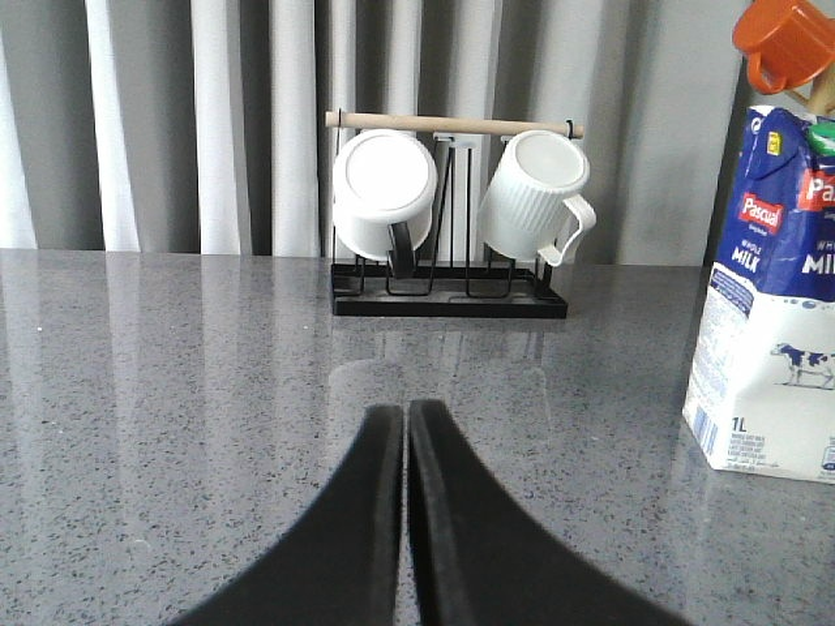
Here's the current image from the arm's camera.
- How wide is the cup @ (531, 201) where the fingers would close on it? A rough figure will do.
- I'd say 10 cm.
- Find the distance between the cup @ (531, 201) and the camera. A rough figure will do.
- Maybe 56 cm.
